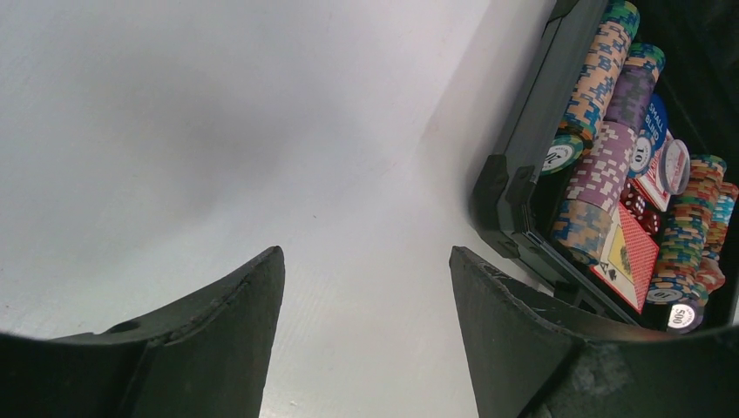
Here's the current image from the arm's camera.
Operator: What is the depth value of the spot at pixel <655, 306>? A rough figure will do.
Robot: 349 millimetres.
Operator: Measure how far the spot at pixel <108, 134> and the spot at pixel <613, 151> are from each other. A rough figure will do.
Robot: 296 millimetres.
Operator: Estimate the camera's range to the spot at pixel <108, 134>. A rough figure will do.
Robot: 149 millimetres.
